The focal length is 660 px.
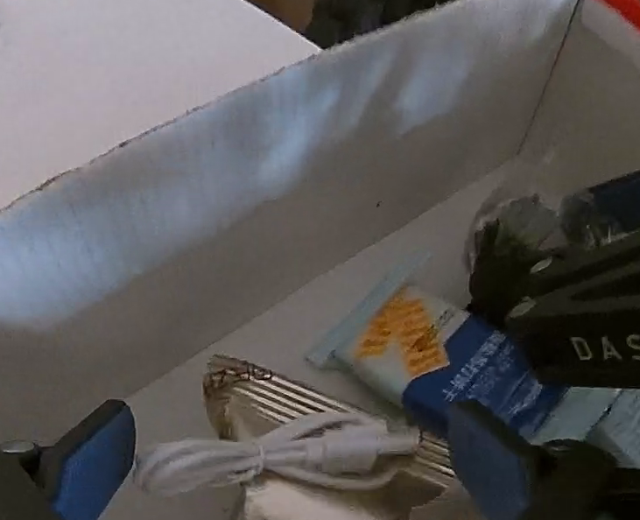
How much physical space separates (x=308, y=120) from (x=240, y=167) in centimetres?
2.4

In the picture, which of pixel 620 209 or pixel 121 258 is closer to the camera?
pixel 121 258

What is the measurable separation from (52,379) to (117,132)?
14.8 centimetres

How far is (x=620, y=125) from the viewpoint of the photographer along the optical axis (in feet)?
0.778

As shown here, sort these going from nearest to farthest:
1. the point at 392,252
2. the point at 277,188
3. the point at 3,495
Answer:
the point at 3,495 → the point at 277,188 → the point at 392,252

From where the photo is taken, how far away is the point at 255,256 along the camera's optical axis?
210mm

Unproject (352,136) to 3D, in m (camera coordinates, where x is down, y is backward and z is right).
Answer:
(-0.038, -0.198, 0.010)

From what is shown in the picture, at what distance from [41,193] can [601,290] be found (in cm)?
12.2

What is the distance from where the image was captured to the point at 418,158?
0.237 meters

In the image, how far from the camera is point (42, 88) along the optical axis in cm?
30.6

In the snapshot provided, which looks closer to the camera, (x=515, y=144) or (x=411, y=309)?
(x=411, y=309)

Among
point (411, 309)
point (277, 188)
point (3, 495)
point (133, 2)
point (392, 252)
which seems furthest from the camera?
point (133, 2)

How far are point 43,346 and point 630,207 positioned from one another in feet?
0.602

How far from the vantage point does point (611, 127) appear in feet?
0.792

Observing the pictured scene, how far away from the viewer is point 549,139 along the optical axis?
0.902 ft

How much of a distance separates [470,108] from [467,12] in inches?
1.95

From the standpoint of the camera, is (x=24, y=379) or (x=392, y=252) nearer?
(x=24, y=379)

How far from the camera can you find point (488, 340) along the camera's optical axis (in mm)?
208

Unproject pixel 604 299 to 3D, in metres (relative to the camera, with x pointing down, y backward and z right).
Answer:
(0.008, -0.125, 0.058)

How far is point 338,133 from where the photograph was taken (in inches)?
7.57

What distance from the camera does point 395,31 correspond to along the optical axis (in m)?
0.177

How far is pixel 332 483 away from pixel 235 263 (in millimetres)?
76

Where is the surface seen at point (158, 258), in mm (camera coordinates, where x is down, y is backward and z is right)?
(0, -177, -45)
